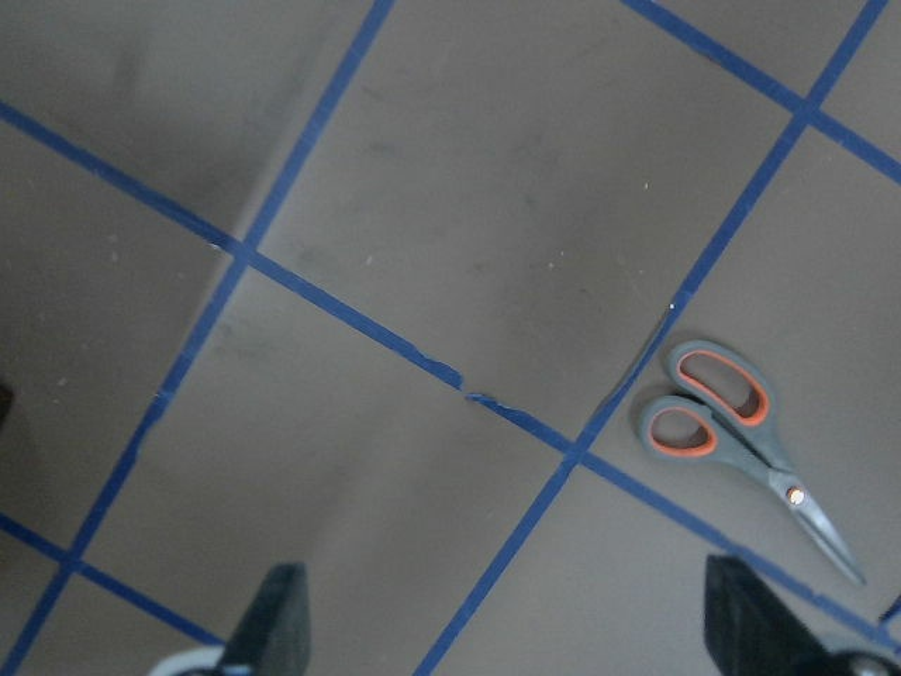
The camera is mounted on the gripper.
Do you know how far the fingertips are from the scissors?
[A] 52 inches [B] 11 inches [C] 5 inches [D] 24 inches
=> B
